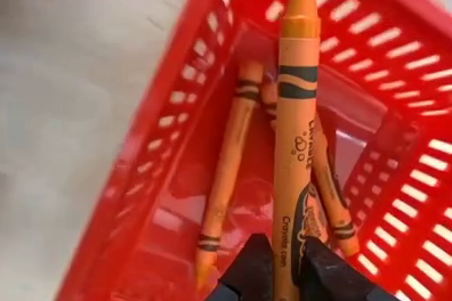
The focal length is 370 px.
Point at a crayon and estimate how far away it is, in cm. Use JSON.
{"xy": [251, 67], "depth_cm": 13.2}
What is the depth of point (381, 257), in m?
0.152
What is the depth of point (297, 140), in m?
0.084
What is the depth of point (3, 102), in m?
0.130
